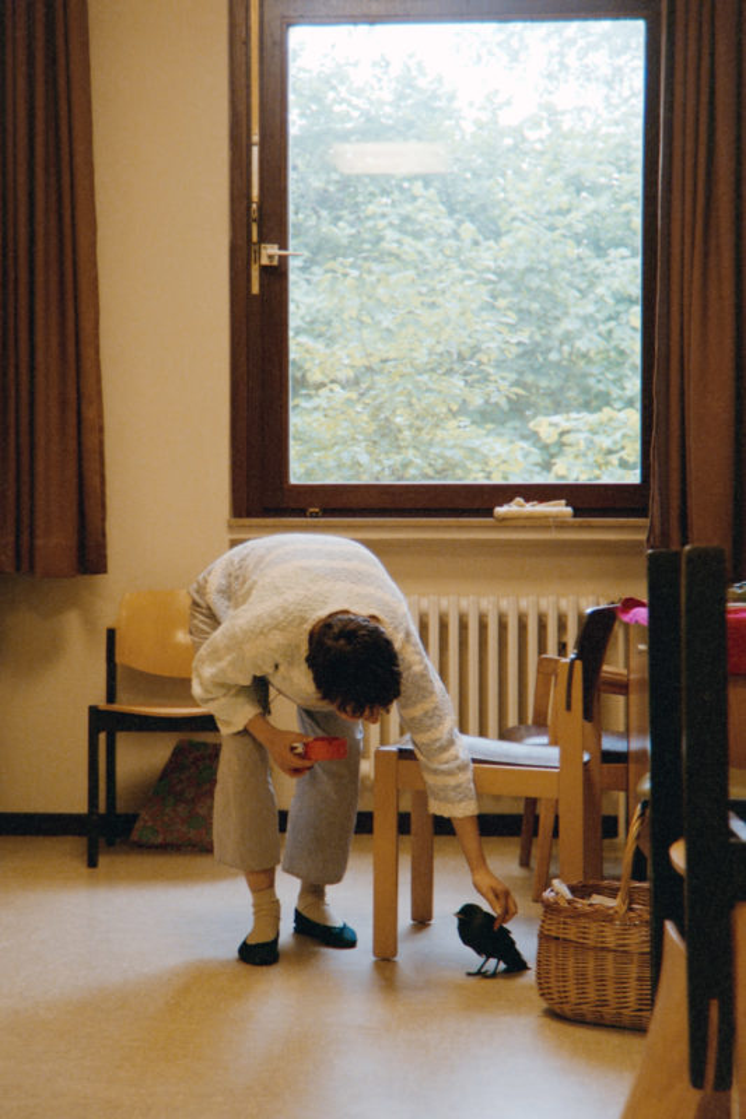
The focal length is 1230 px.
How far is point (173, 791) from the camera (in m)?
3.471
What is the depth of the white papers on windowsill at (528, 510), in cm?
343.6
